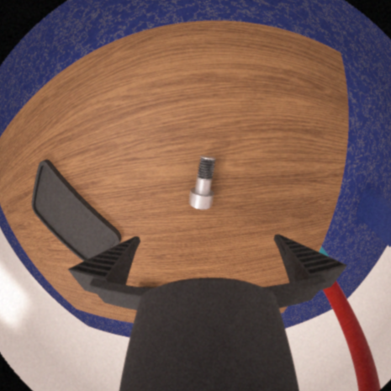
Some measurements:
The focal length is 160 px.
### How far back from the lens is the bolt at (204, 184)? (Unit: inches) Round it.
about 7 in

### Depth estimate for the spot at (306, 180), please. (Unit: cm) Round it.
about 20 cm

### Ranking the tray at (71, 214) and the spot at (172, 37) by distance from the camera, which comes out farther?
the tray at (71, 214)

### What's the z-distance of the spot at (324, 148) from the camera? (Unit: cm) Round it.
about 18 cm

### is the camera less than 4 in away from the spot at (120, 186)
no

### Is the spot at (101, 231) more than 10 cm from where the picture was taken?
yes

